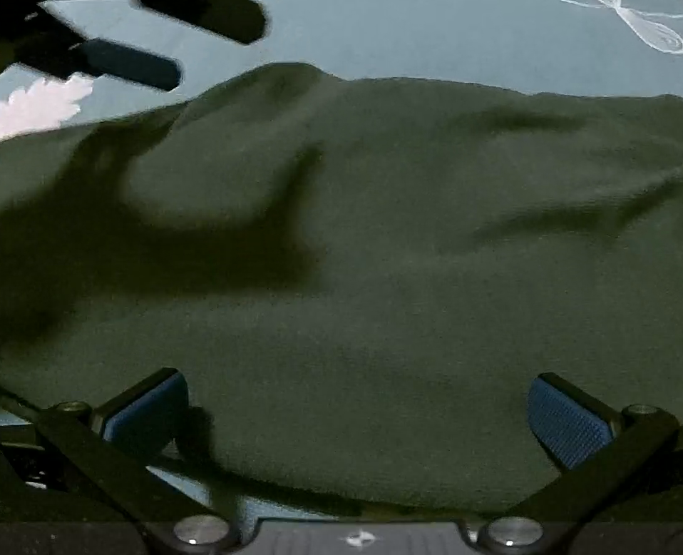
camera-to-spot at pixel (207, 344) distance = 17.7 cm
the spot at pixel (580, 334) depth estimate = 15.1 cm
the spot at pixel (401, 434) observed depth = 14.6 cm
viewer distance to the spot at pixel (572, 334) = 15.2 cm
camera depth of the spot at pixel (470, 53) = 28.2 cm
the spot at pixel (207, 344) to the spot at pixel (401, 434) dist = 7.3 cm
